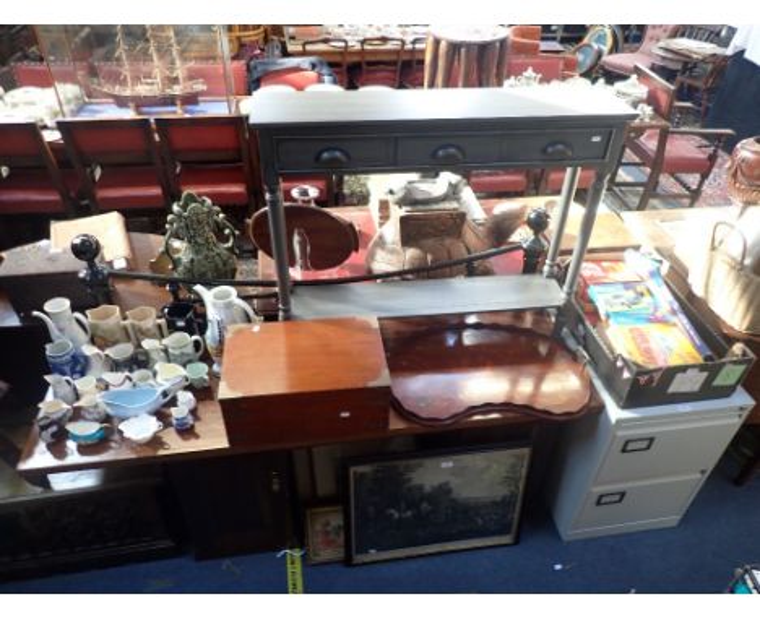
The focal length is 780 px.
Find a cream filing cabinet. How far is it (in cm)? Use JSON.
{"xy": [639, 463], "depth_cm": 249.1}
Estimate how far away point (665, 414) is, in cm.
234.6
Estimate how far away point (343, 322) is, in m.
2.302
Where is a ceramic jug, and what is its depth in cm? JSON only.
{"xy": [223, 317], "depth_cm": 233.7}
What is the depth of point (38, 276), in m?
2.475
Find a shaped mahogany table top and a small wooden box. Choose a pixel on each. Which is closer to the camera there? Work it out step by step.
Shaped mahogany table top: pixel (483, 369), depth ≈ 239.1 cm
Small wooden box: pixel (304, 382), depth ≈ 210.9 cm
Depths: 210.9 < 239.1
Answer: small wooden box
